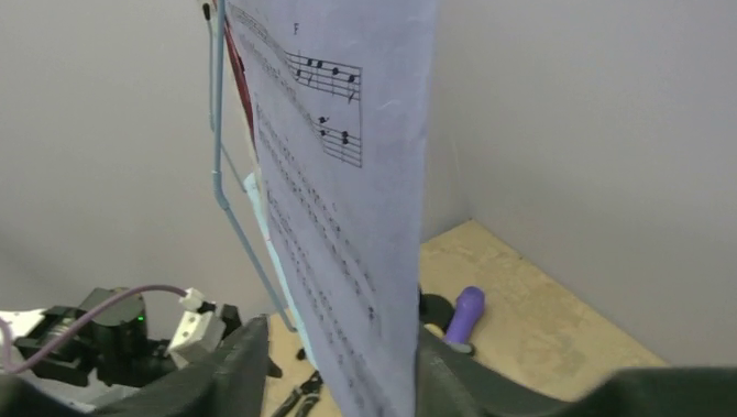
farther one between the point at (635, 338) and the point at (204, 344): the point at (635, 338)
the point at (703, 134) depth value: 49.6 cm
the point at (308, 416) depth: 77.4 cm
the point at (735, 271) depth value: 53.0 cm
